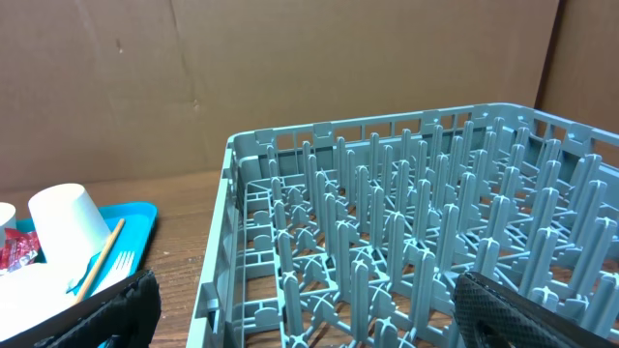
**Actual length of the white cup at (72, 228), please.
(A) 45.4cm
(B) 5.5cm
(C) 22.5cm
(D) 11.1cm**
D

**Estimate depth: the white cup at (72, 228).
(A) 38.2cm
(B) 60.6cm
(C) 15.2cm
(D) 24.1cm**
A

